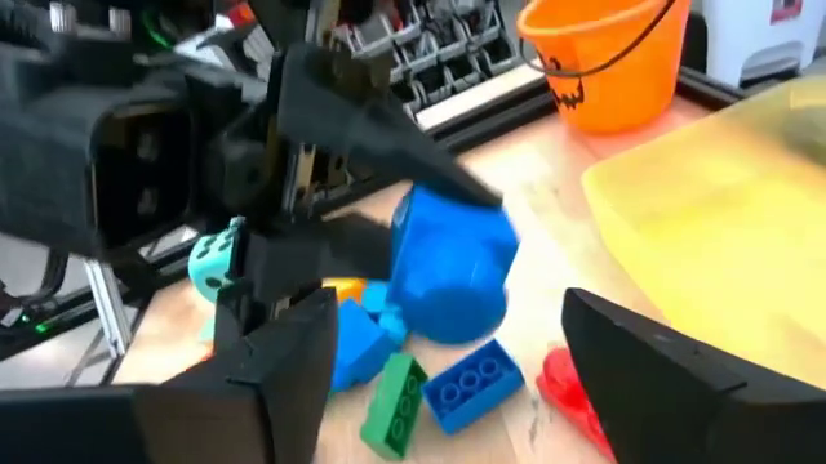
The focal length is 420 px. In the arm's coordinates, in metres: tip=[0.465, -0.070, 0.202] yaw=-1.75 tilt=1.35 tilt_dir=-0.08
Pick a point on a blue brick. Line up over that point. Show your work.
Blue brick: at (478, 384)
Spot straight below the gripper: (458, 311)
Error right in the image ≈ -0.033 m, after correcting for the viewing angle (in raw pixels, the point is right of the landing spot)
Error up in the image ≈ 0.091 m, after correcting for the viewing angle (in raw pixels, the point is below the landing spot)
Image right, in the arm's axes = (cos(yaw), sin(yaw)) = (cos(-1.75), sin(-1.75)) = (-0.178, -0.984)
Image up, in the arm's axes = (-sin(yaw), cos(yaw)) = (0.984, -0.178)
Move = error right × image right + error up × image up = -0.033 × (-0.178, -0.984) + 0.091 × (0.984, -0.178) = (0.095, 0.016) m
New position = tip + move = (0.465, -0.070) + (0.095, 0.016) = (0.560, -0.054) m
Length of the move = √(0.095² + 0.016²) = 0.096 m
Lined up to begin with (within 0.02 m)? 0.096 ≥ 0.02, so no
